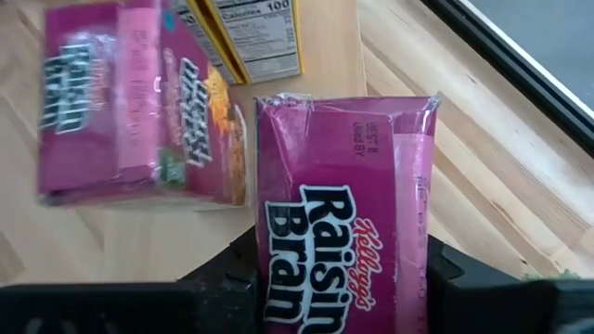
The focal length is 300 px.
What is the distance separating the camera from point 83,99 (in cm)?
9.4

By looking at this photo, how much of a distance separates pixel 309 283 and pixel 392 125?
3.8 centimetres

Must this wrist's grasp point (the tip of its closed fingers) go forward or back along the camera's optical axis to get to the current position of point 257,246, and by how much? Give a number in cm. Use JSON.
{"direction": "back", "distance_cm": 3.7}

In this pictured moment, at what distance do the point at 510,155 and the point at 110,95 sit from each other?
1.312 ft

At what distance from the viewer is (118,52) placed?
0.317ft

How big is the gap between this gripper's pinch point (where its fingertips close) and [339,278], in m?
0.045

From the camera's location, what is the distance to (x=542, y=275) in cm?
32.9

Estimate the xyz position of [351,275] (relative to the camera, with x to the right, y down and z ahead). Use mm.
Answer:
(10, 23, 64)

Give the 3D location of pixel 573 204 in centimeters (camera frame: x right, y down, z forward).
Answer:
(30.7, 4.3, 34.0)

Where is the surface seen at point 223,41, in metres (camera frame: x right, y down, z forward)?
(-0.045, -0.070, 0.167)

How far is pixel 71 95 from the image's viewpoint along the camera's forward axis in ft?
0.310

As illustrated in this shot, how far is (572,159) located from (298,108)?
42.3 cm

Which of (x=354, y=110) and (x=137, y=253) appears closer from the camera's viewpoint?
(x=354, y=110)

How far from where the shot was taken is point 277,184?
6.6cm

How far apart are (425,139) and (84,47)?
10.8 centimetres

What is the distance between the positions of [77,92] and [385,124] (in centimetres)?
9.5

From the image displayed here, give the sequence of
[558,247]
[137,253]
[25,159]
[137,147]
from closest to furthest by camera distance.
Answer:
[137,147]
[137,253]
[558,247]
[25,159]

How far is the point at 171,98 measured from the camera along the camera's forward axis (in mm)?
105

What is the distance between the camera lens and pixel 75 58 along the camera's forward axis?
0.097m

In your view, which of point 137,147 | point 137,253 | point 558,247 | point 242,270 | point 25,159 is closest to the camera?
point 242,270

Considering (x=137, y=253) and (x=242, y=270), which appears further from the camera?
(x=137, y=253)

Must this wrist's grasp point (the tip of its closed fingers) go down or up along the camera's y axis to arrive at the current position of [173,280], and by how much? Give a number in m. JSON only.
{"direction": "down", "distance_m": 0.059}

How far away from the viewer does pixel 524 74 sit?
353mm

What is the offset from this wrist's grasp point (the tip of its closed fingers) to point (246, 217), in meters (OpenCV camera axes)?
(-0.051, 0.017, 0.100)

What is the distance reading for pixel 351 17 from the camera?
0.231 metres

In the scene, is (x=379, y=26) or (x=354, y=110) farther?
(x=379, y=26)
